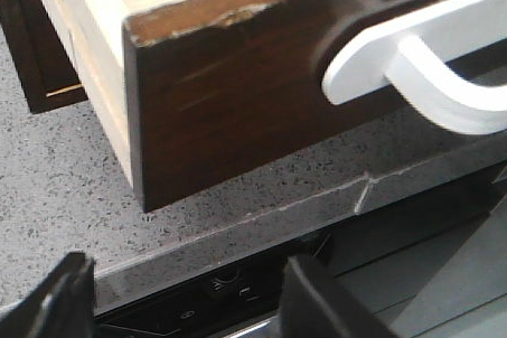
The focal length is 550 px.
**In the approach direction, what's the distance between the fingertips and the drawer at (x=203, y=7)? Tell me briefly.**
About 30 mm, forward only.

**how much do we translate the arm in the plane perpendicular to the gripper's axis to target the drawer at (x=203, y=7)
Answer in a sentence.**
Jog 3 mm right and 55 mm up.

